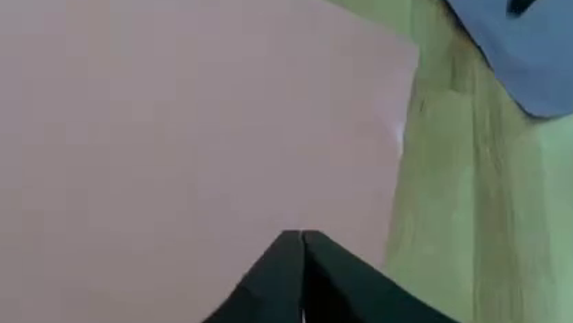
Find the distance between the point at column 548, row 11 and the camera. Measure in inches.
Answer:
about 13.2 inches
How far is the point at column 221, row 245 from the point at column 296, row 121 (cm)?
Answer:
about 7.2 centimetres
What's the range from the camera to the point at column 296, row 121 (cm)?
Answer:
about 21.2 centimetres
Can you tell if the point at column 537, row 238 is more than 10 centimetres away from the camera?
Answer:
yes
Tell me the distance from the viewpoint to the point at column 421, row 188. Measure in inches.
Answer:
about 8.5 inches
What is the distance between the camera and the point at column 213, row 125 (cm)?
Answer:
about 19.7 centimetres
